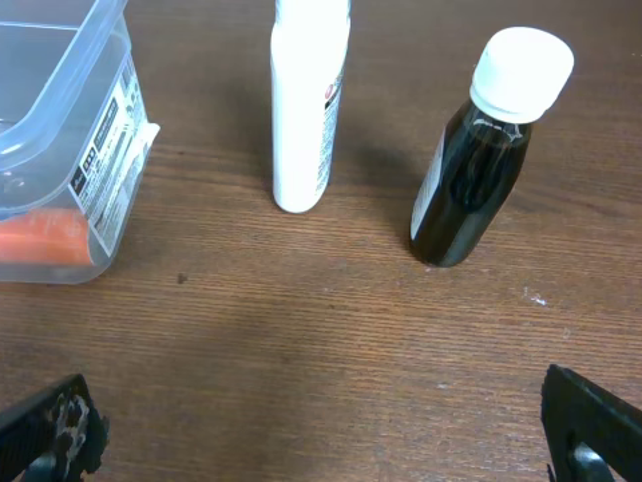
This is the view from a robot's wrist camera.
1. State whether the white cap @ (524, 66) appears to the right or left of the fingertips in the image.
right
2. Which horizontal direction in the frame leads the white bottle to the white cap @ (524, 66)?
right
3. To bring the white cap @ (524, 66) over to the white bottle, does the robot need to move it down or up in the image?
down
